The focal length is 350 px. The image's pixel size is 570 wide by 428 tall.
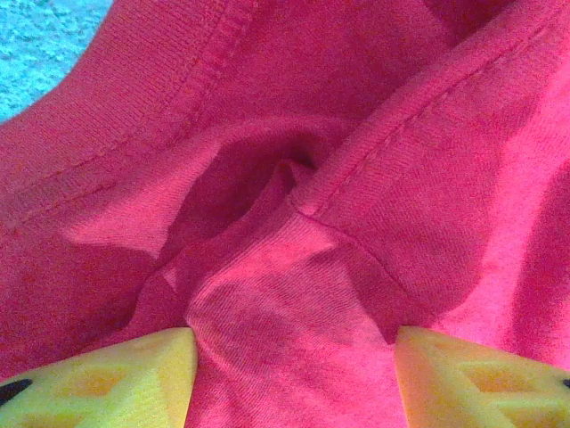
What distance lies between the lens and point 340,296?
8.8cm

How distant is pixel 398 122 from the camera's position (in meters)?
0.076

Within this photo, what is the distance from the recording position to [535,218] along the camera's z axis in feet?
0.317

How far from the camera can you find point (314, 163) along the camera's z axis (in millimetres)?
88

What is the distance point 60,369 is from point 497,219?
0.343 ft

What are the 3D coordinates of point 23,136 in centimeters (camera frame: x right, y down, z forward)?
(-5.9, -1.7, 7.7)

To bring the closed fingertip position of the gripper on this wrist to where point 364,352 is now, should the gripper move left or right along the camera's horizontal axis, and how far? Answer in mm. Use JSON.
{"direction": "right", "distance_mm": 19}

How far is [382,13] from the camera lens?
0.278 ft

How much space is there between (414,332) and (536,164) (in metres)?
0.053

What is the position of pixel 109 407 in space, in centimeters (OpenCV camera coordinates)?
(-2.9, 3.1, 5.6)

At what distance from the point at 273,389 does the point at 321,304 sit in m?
0.025

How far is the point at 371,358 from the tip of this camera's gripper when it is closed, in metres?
0.021

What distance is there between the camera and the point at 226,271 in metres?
0.082

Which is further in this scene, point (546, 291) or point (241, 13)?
point (546, 291)

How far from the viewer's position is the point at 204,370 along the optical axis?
88 mm

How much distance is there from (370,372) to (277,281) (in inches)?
1.48

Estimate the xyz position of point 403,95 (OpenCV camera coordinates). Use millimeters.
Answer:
(24, -26, 75)

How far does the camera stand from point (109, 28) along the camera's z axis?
0.252ft

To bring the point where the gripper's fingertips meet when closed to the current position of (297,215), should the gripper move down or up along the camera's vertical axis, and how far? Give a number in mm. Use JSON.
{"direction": "up", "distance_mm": 35}

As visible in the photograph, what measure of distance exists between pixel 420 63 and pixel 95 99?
3.07 inches

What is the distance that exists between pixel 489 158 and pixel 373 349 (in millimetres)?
56

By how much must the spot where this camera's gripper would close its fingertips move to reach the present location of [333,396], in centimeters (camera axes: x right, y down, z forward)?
(1.1, 1.4, 0.1)

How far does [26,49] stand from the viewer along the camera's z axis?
7.5 cm

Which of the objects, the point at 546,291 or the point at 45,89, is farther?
the point at 546,291
